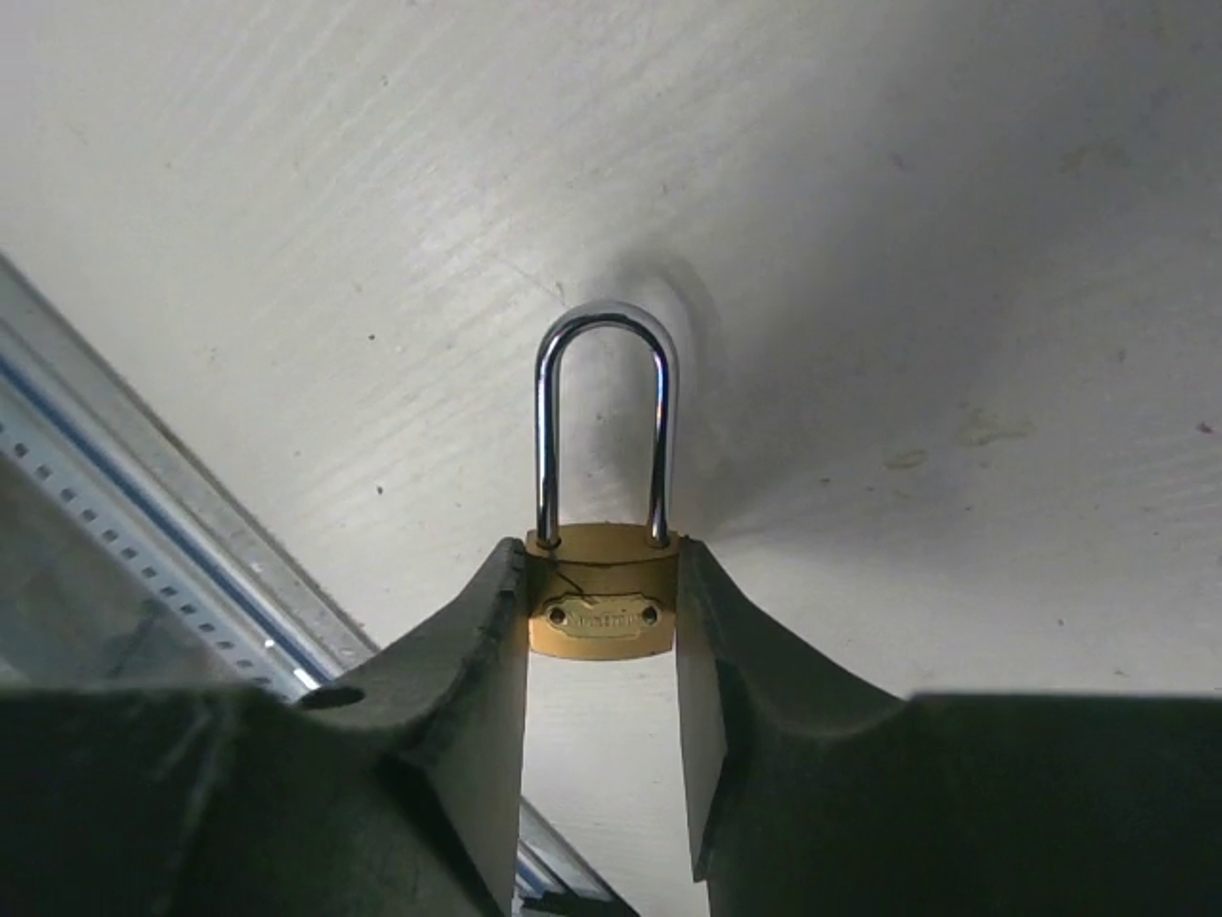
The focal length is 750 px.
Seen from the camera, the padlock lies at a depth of 5.5 inches.
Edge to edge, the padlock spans 1.0 inches.
